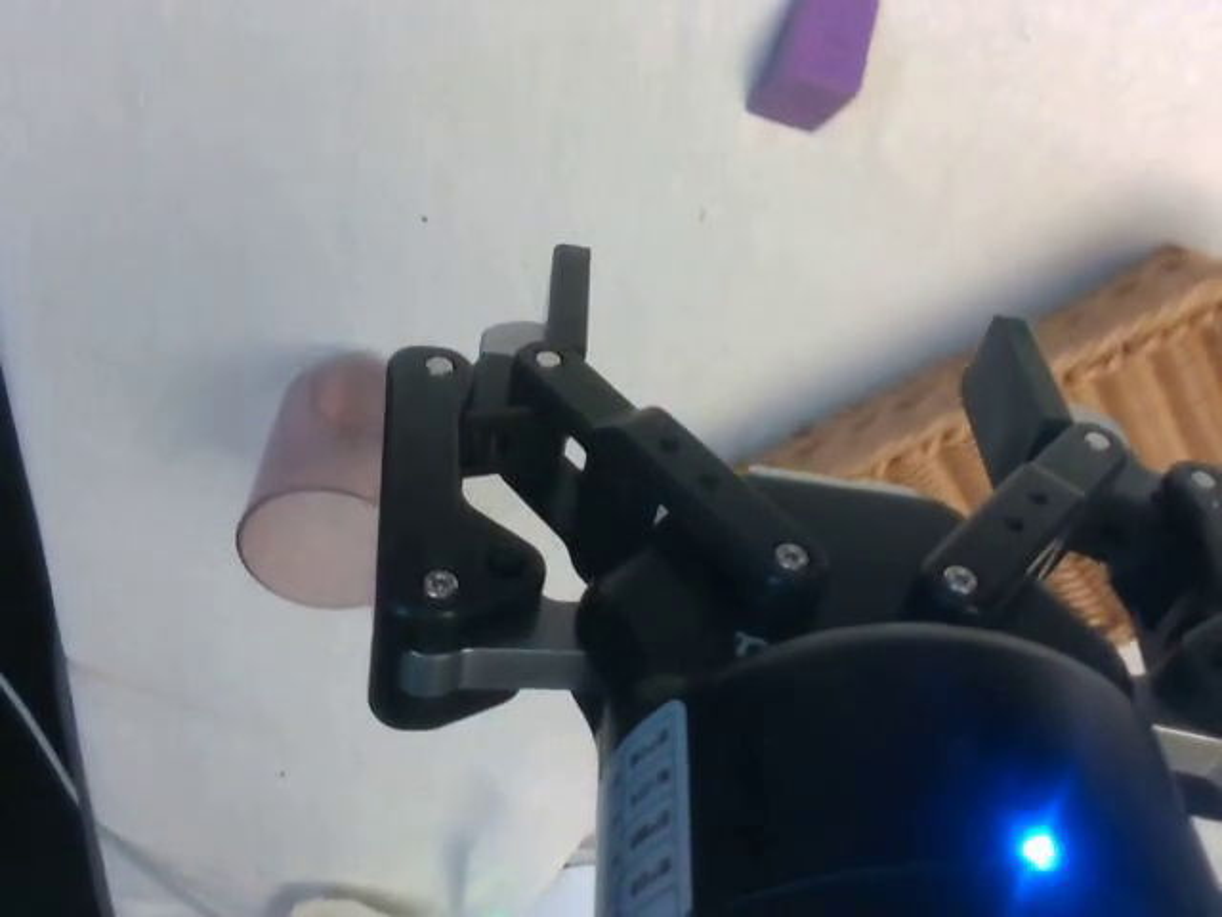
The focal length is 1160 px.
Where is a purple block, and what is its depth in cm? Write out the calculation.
Position in the image: (812, 77)
Edge pixels: (780, 40), (862, 78)
Size in pixels = sqrt((862 - 780)^2 + (78 - 40)^2) = 90 px
Physical size ≈ 3.2 cm
Depth = focal length * physical size / size in pixels = 1160 * 3.2 / 90 = 41.2 cm
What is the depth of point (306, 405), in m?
0.49
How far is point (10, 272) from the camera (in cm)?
49.0
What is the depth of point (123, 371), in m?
0.53
